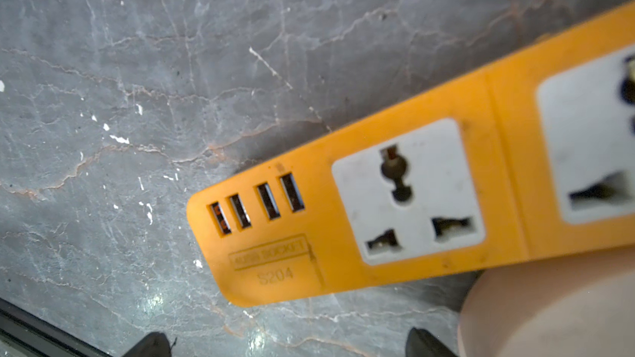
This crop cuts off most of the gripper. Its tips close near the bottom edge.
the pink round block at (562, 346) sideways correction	Right by 3.1 in.
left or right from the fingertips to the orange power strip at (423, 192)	Right.
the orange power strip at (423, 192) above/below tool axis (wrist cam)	Up by 2.3 in.
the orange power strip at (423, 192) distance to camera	2.7 in.
